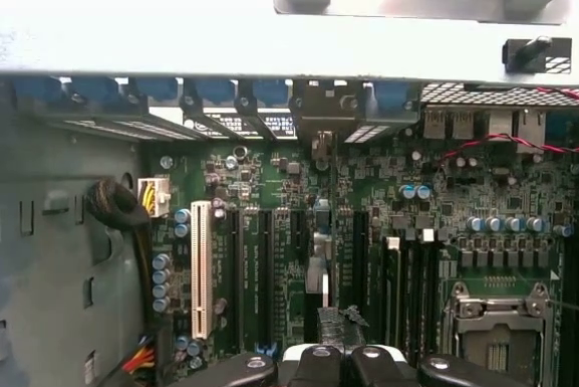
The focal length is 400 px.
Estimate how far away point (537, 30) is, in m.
0.11
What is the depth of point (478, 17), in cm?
26.9
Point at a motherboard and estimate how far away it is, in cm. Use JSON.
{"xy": [431, 235], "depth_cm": 24.3}
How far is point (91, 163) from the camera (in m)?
0.20
